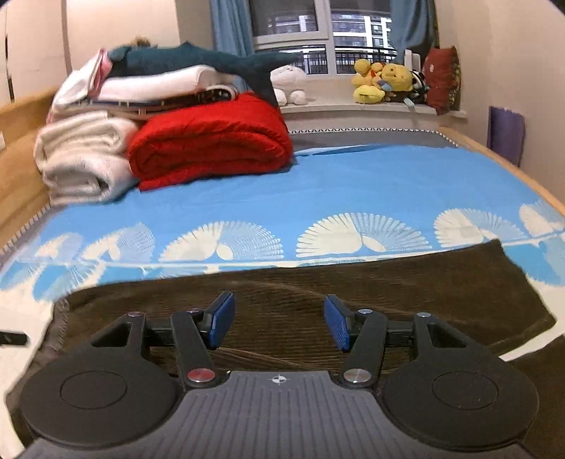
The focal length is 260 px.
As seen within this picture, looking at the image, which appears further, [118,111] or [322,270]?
[118,111]

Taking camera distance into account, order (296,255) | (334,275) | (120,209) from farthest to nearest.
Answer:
(120,209) > (296,255) > (334,275)

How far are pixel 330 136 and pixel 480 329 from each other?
41.29 inches

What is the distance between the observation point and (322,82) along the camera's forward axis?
5.462ft

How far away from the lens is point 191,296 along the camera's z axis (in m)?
0.430

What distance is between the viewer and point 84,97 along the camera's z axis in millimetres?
762

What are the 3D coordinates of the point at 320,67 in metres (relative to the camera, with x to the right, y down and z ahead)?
(0.315, -1.356, 1.786)

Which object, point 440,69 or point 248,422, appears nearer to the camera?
point 248,422

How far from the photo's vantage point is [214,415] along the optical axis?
44mm

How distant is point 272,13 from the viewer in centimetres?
155.6

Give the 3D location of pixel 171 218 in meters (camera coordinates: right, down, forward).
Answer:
(-0.310, -0.055, 0.701)

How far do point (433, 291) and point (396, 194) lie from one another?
367 mm

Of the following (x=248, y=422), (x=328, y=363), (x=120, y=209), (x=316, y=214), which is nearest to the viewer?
(x=248, y=422)

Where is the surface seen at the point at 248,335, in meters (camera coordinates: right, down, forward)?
(-0.047, 0.142, 0.361)

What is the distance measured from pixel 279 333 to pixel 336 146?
86.4 centimetres

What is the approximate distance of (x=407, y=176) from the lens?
2.473ft

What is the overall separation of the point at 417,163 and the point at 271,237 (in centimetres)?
62.5

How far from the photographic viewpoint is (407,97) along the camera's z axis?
1.192m

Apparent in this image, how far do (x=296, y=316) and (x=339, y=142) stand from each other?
89.8 centimetres

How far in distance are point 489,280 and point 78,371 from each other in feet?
1.785

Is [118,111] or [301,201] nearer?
[301,201]

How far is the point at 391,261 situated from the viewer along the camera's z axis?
441mm

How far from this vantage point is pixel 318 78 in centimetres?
176.6
